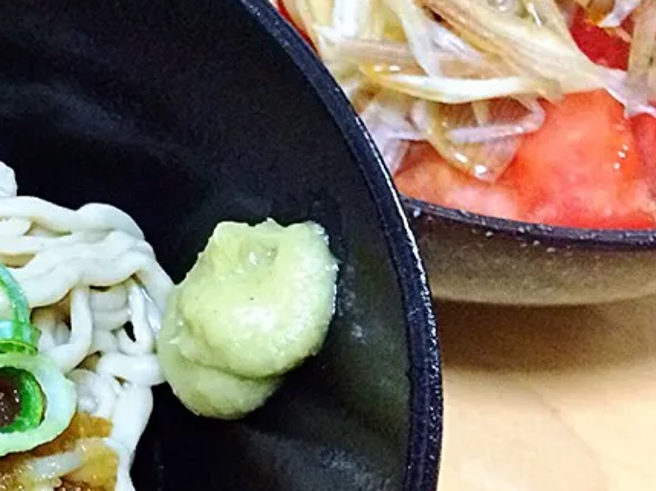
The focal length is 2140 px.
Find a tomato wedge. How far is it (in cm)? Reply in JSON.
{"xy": [554, 172], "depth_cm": 35.6}
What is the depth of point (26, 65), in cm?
31.0
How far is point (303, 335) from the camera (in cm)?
27.5
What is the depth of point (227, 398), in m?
0.287
